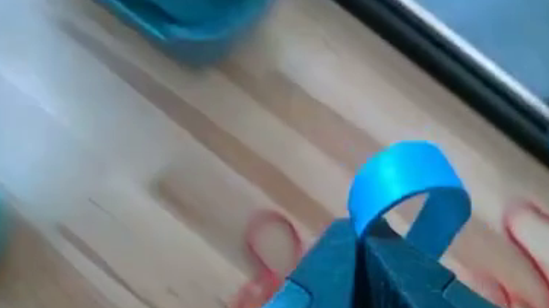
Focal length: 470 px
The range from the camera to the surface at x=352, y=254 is 83mm.
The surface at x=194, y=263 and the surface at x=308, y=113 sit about 117mm from each other.
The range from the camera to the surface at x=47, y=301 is 259mm.
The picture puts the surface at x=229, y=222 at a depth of 282mm.
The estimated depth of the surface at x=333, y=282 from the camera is 72mm.
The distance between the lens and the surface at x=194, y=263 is 273mm.
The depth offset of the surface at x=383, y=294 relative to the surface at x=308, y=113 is -232mm.
